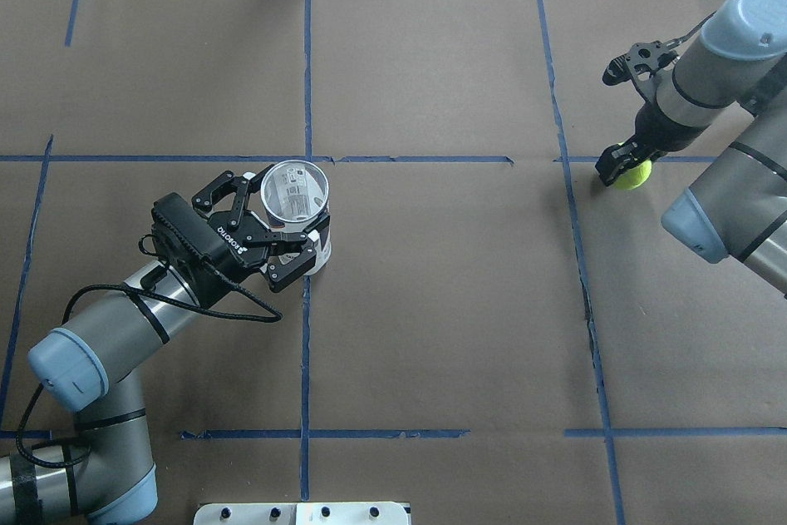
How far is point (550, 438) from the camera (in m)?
0.76
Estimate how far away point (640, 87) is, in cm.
71.2
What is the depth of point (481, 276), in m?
0.83
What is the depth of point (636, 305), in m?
0.82
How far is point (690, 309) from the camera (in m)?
0.82
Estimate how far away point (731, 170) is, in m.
0.59
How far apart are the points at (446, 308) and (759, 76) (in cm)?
44.1
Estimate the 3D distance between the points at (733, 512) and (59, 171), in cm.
103.2
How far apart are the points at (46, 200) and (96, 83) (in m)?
0.21
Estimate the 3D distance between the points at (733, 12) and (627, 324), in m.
0.42
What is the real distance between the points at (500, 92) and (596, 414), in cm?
50.2
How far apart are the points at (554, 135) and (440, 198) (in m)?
0.21
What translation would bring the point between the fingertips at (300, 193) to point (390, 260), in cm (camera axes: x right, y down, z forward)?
12.4, 8.7, 16.7
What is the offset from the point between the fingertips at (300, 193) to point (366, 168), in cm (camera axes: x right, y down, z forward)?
9.4, -5.2, 22.2
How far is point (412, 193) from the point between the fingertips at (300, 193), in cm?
26.7
